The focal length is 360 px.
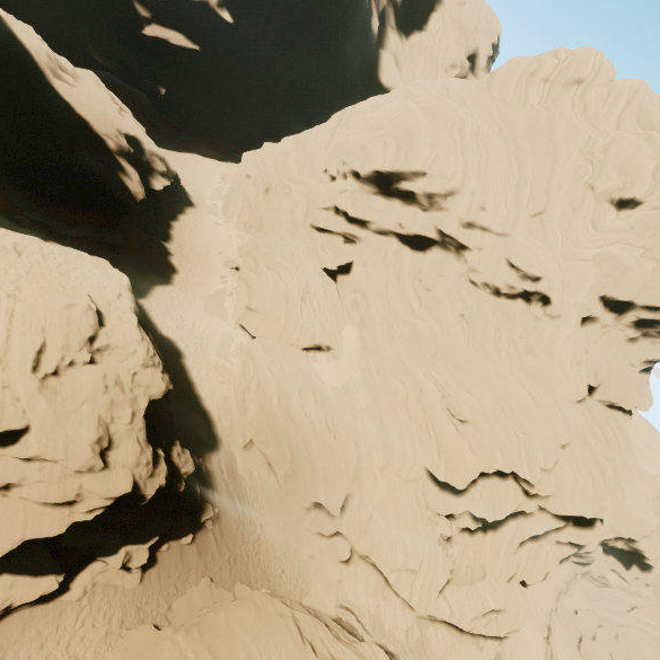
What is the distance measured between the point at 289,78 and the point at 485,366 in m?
60.9

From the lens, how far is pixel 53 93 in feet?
90.1

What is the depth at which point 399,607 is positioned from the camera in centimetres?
2678

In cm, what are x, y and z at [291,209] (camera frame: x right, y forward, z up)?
(-410, 3938, 1299)

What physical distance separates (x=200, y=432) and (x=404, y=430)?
50.2 ft

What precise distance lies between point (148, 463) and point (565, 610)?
167 ft

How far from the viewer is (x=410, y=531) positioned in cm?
2634

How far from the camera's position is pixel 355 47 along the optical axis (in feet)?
224

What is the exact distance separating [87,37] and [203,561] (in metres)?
59.2

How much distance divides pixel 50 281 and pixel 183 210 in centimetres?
2423

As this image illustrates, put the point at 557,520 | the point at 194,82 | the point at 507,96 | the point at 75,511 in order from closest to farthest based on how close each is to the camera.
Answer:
the point at 75,511 → the point at 557,520 → the point at 507,96 → the point at 194,82

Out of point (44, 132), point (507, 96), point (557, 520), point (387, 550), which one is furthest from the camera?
point (507, 96)

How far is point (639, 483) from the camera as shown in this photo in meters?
50.5

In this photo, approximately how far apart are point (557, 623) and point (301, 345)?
4270 centimetres

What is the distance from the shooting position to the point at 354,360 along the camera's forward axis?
3116 centimetres

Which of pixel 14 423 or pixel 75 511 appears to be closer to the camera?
pixel 14 423

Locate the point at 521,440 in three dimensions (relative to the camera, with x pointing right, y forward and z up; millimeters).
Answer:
(15311, 28280, -8842)

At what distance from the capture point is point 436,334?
32457 mm

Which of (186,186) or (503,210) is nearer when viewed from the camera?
(503,210)

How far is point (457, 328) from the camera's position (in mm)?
33234

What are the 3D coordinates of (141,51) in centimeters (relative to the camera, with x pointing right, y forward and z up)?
(-2590, 5115, 3833)

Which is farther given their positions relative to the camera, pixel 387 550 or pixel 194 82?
pixel 194 82

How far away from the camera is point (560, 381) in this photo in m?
31.3
